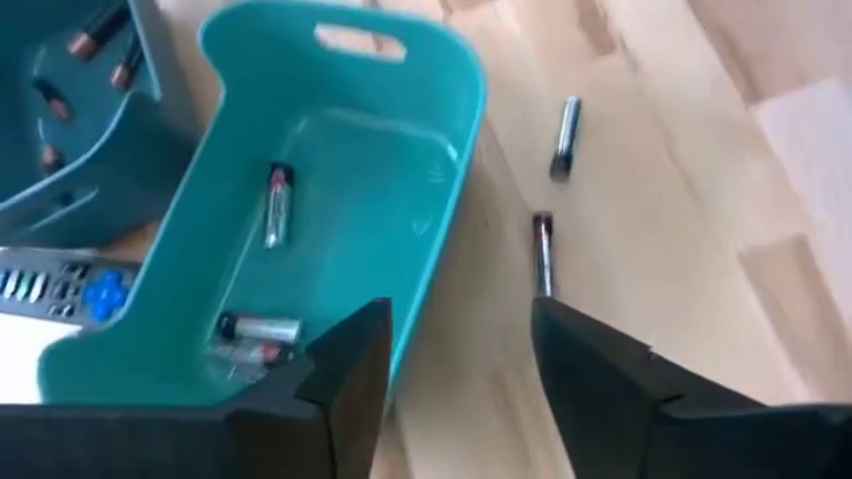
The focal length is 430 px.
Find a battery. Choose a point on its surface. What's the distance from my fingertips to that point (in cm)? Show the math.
Where the fingertips would meet: at (469, 319), depth ≈ 11.0 cm
Battery: at (237, 325), depth ≈ 24.2 cm
Ahead = object depth - fingertip depth = 24.2 - 11.0 = 13.2 cm
Right of the fingertips ≈ -11.8 cm
Down from the fingertips ≈ 2.7 cm
Total distance = √(ahead² + right² + down²) = √(13.2² + (-11.8)² + 2.7²) = 17.9 cm
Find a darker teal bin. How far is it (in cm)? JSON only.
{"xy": [125, 144], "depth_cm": 20.5}
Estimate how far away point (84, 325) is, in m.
0.247
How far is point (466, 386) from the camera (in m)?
0.220
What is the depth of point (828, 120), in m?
0.218
